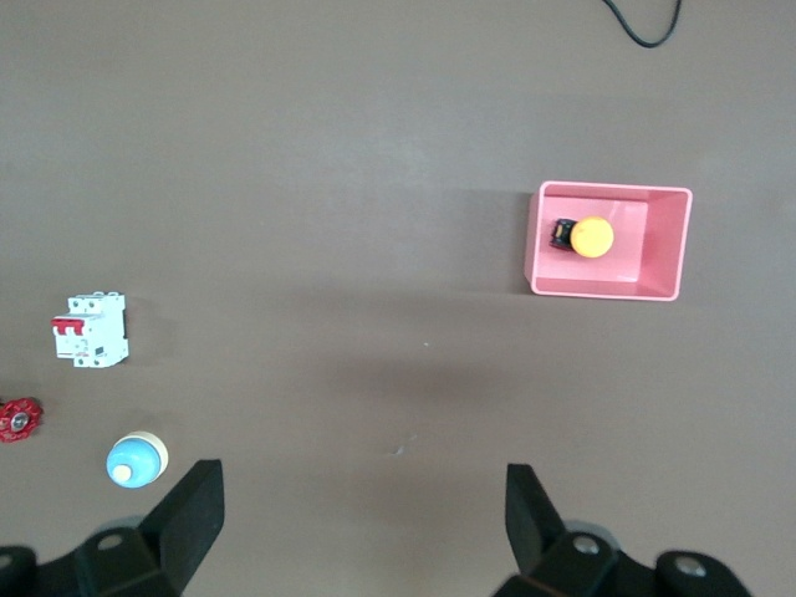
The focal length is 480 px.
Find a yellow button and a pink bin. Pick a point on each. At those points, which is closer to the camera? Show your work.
Yellow button: at (592, 233), depth ~ 44.8 cm
Pink bin: at (648, 217), depth ~ 51.9 cm
Comparison: 44.8 < 51.9
Closer to the camera: yellow button
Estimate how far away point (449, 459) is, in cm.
57.6
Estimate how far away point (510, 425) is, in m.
0.568
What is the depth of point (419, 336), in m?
0.554
